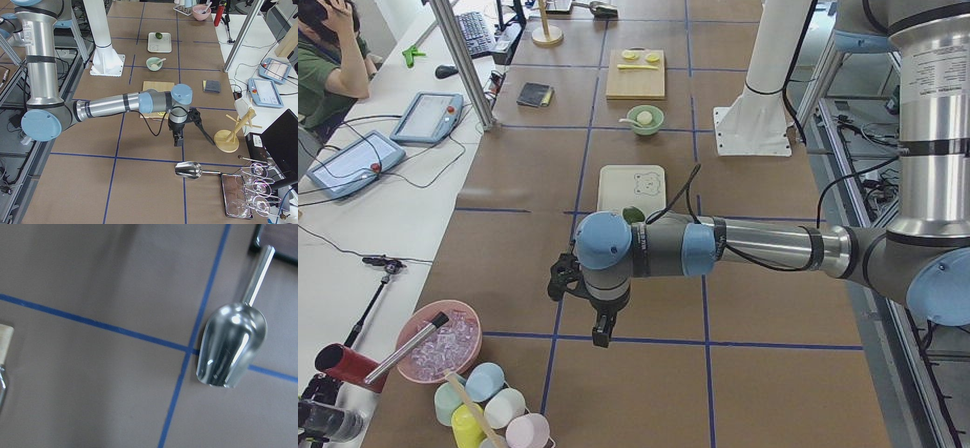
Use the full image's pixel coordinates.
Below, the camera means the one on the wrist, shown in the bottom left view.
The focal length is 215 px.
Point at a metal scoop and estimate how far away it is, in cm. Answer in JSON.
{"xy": [232, 344], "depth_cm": 36.9}
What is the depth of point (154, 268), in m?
0.38
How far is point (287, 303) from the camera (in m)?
0.39
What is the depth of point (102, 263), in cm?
36.9
